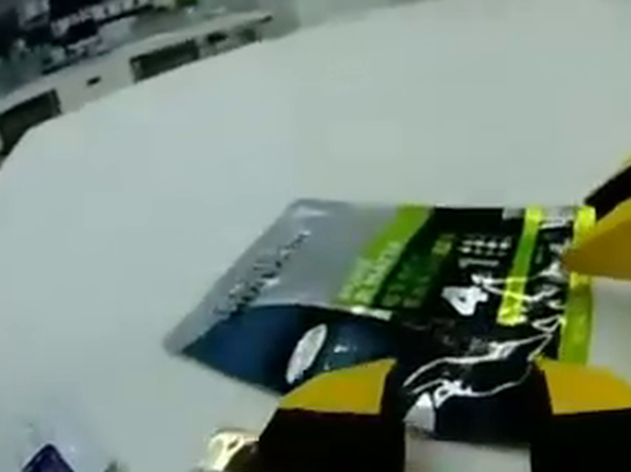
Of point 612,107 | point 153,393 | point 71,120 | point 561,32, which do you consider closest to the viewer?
point 153,393

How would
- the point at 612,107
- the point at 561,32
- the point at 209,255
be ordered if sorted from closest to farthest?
the point at 209,255
the point at 612,107
the point at 561,32

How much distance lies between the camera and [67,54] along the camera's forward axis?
12.863ft

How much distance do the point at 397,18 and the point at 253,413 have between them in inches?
35.31

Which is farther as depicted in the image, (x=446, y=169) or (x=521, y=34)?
(x=521, y=34)

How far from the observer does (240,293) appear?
20.8 cm

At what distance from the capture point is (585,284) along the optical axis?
15.0 cm

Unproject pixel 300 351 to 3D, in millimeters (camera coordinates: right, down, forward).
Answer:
(-7, 42, 168)

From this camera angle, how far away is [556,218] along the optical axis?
0.18 metres

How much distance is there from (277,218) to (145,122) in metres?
0.38

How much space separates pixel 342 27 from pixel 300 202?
78.6cm

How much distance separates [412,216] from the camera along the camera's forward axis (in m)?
0.22

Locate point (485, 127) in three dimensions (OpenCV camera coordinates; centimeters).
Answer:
(11.5, -7.3, 29.7)

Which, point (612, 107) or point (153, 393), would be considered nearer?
point (153, 393)

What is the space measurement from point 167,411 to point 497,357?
11.8 cm

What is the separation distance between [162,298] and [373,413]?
0.16m

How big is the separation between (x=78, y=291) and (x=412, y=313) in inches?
7.57

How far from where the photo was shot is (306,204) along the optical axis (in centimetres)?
26.3

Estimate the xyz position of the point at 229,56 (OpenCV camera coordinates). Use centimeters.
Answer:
(-19.5, -35.6, 91.7)

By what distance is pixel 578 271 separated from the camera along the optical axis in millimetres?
138

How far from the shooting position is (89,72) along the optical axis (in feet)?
6.49

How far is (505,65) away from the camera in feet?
1.38

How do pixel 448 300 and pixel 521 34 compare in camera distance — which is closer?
pixel 448 300
